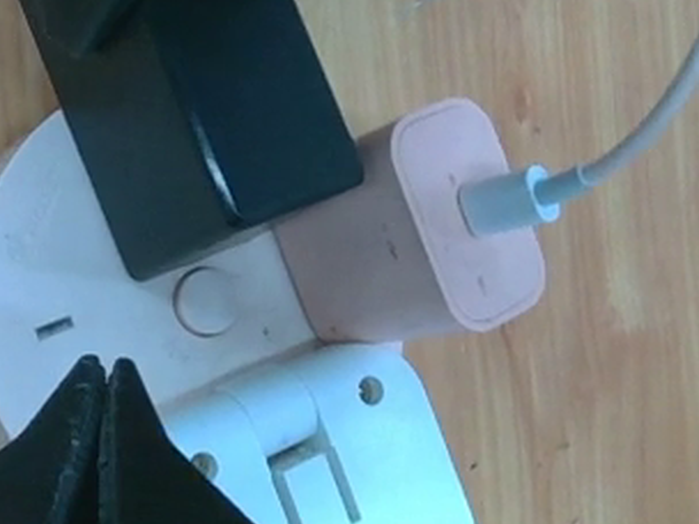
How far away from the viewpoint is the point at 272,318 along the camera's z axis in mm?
212

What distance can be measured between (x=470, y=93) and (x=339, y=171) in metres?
0.123

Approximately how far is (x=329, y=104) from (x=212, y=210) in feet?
0.096

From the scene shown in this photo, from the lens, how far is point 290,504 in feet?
0.633

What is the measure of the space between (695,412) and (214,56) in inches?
8.69

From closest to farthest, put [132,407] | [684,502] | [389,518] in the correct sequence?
1. [132,407]
2. [389,518]
3. [684,502]

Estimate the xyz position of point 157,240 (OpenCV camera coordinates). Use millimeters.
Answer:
(-36, -4, 181)

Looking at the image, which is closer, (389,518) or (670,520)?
(389,518)

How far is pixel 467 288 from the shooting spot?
18.7 cm

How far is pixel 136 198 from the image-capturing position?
7.12 inches

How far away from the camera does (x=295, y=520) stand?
7.61 inches

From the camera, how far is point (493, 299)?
0.624 ft

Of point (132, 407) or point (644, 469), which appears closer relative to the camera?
point (132, 407)

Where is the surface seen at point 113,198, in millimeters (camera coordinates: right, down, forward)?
(-46, -12, 188)

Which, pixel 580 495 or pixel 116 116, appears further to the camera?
pixel 580 495

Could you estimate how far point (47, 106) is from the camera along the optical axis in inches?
8.67

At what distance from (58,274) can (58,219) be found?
11mm

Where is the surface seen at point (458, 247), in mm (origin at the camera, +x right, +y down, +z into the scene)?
(19, -3, 187)

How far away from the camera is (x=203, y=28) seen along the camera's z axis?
0.539 feet

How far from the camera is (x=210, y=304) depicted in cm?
20.4

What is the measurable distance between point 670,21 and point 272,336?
0.190 meters

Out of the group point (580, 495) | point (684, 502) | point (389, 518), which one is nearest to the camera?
point (389, 518)

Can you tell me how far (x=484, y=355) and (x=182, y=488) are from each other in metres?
0.199
